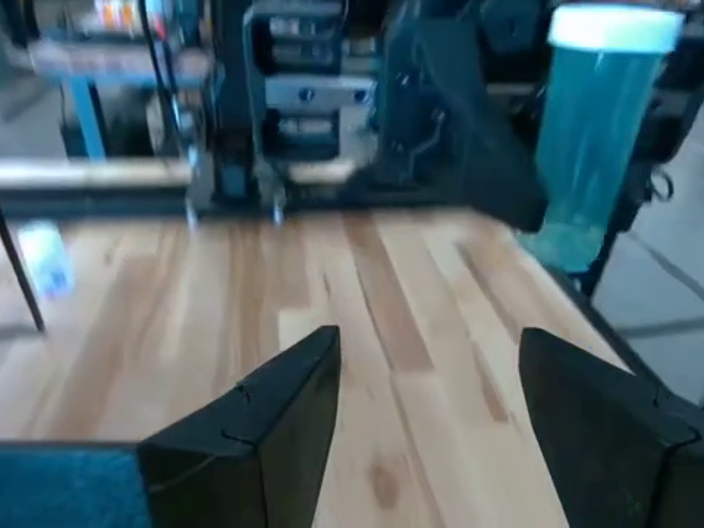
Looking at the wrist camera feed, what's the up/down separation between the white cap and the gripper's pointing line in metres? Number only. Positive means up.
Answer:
+0.070
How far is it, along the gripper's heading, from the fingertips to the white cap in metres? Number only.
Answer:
0.022
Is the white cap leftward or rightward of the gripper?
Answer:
right
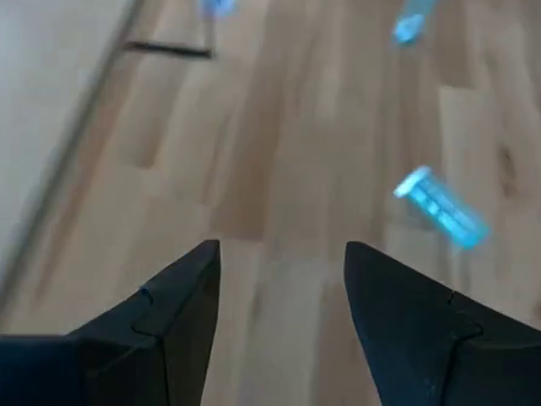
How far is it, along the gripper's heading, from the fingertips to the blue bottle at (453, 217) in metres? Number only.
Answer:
0.154
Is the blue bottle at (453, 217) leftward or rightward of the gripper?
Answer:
right
